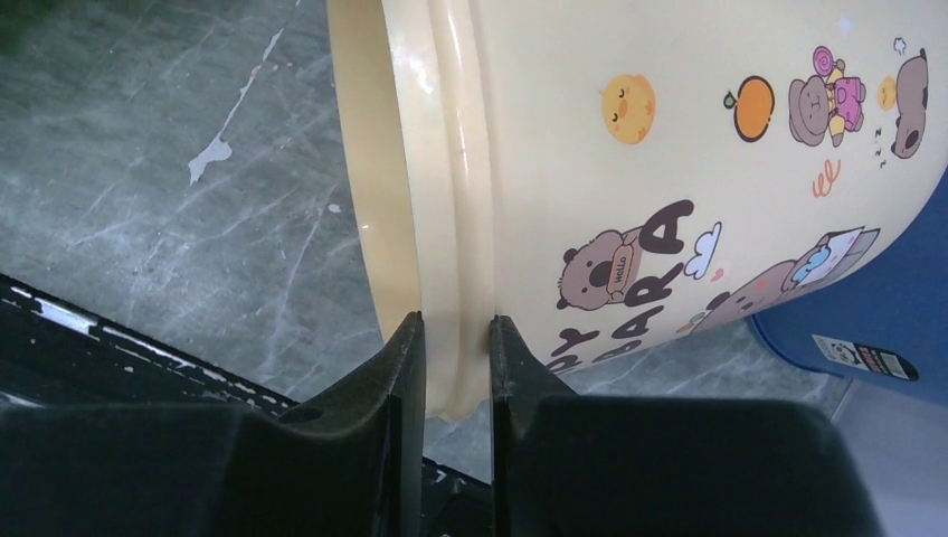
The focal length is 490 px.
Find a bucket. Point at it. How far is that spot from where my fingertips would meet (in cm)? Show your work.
Where the fingertips would meet: at (464, 327), depth ≈ 14.9 cm
Bucket: at (636, 165), depth ≈ 14.5 cm
Forward = object depth − fingertip depth = 14.5 − 14.9 = -0.4 cm
Right of the fingertips ≈ 5.2 cm
Down from the fingertips ≈ -4.9 cm
Total distance = √(forward² + right² + down²) = √((-0.4)² + 5.2² + (-4.9)²) = 7.2 cm
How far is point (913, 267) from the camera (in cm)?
30.6
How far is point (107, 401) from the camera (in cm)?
31.3
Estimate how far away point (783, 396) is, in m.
0.469
